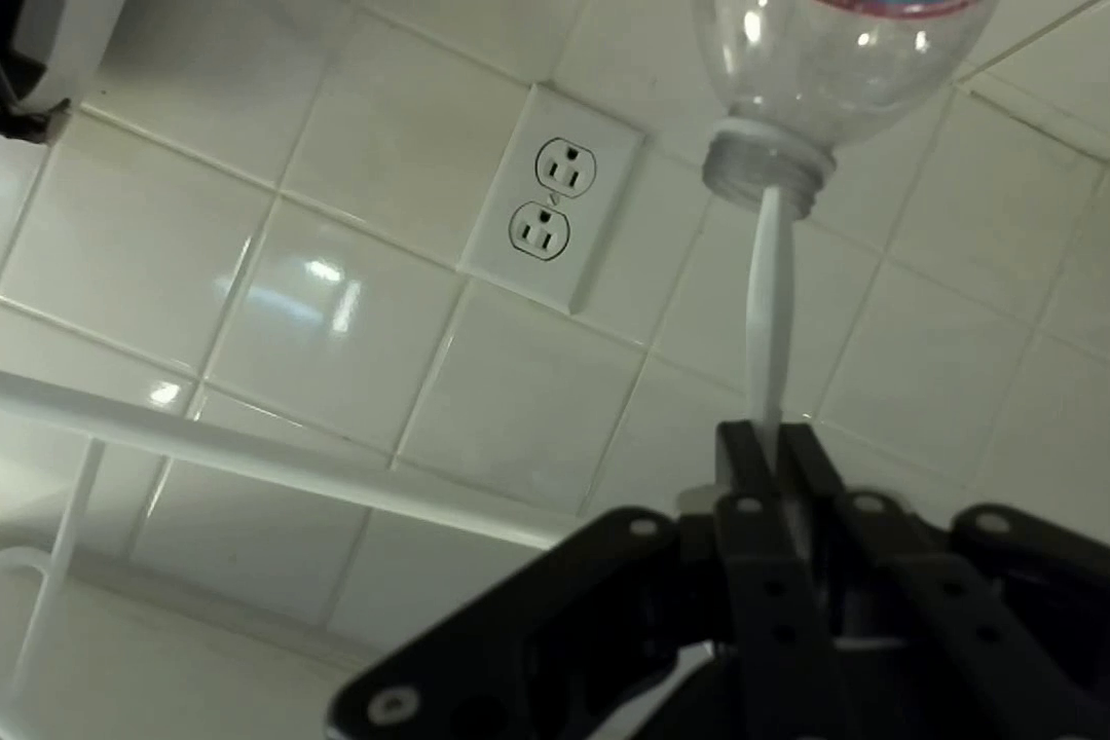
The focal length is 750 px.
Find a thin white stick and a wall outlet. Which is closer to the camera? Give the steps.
Thin white stick: at (771, 299), depth ≈ 17.1 cm
Wall outlet: at (552, 199), depth ≈ 42.5 cm
Compare the depths: 17.1 < 42.5
Closer to the camera: thin white stick
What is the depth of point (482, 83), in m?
0.418
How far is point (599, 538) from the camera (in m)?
0.115
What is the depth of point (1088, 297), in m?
0.478
